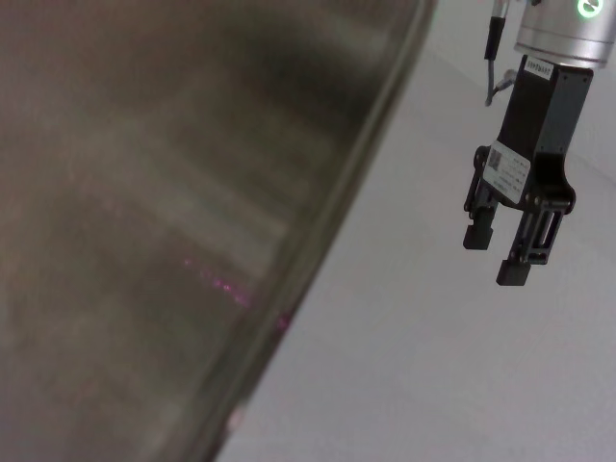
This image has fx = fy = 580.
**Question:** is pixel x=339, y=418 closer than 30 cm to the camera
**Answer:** no

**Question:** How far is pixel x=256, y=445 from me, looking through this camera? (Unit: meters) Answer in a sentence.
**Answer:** In camera coordinates, pixel x=256, y=445 has a depth of 0.464 m.

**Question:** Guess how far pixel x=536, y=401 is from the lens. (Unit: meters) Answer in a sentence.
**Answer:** Pixel x=536, y=401 is at a depth of 0.568 m.

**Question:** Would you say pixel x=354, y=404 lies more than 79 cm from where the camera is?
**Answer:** no

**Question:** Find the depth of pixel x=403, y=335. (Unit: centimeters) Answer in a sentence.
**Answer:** Seen from the camera, pixel x=403, y=335 lies at a depth of 55.8 cm.

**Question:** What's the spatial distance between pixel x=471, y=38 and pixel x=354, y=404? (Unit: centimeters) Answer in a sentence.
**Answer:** Pixel x=471, y=38 and pixel x=354, y=404 sit about 51.7 cm from each other.

